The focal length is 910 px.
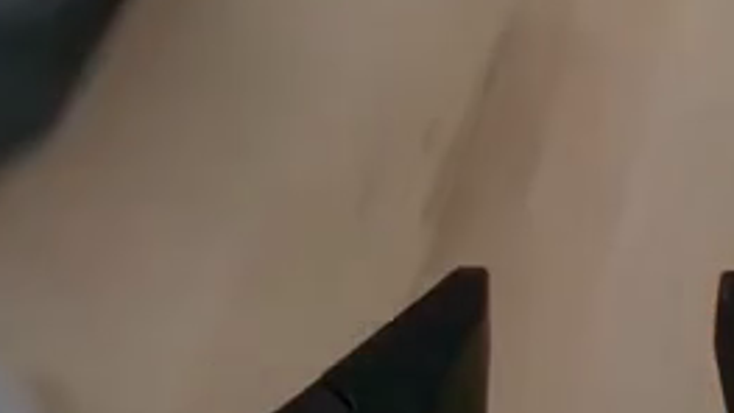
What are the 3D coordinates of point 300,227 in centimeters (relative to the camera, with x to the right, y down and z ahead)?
(-1.6, 0.5, 24.5)

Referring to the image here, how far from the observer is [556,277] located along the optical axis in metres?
0.230

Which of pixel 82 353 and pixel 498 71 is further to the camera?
pixel 498 71

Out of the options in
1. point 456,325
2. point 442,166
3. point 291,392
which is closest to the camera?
point 456,325

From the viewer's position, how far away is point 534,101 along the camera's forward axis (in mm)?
253

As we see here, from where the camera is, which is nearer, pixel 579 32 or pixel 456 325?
pixel 456 325

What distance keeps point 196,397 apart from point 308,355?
0.090 ft

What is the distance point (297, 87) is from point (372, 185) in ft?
0.128

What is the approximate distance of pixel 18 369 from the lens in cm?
23.6

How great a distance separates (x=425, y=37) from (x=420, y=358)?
19.8cm

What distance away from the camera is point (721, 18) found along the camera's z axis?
0.850 ft

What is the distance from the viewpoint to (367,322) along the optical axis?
231 mm

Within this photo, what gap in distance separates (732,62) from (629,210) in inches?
2.34

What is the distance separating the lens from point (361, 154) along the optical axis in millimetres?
252

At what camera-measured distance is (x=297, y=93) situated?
0.863 feet

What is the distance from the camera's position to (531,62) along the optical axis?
0.259 metres

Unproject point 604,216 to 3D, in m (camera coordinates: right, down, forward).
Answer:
(0.064, 0.003, 0.236)

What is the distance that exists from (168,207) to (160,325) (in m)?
0.032

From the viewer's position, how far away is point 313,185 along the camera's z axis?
0.818ft

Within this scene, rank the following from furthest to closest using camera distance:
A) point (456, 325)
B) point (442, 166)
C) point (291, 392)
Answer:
point (442, 166) → point (291, 392) → point (456, 325)

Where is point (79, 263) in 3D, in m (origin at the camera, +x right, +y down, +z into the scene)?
(-0.071, 0.014, 0.247)

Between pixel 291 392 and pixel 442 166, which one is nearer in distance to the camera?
pixel 291 392
